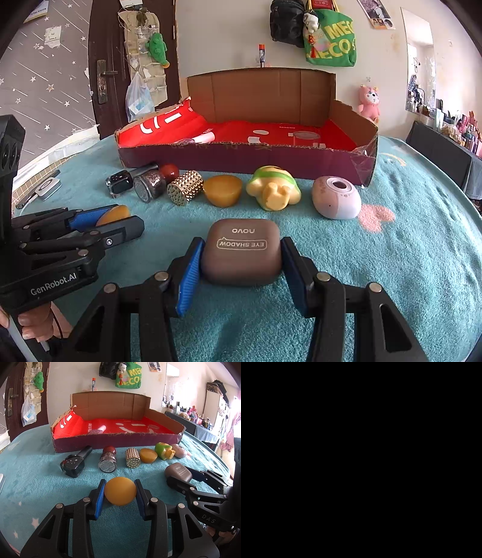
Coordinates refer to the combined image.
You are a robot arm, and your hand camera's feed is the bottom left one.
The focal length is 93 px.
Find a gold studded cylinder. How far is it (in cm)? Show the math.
Location: (133, 458)
Edge pixels: (130, 448), (135, 468)
Apparent size = sqrt((135 - 130)^2 + (468 - 448)^2) = 21 px
Actual size: about 3.8 cm
Distance from the camera = focal length * actual size / apparent size = 93 * 3.8 / 21 = 16.8 cm
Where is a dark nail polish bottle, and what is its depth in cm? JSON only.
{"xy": [75, 465], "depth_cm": 13.0}
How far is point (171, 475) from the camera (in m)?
0.13
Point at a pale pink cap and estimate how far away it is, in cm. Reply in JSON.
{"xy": [103, 428], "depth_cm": 25.7}
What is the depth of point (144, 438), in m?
0.21
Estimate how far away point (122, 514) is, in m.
0.10
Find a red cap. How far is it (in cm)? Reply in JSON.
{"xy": [109, 449], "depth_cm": 16.6}
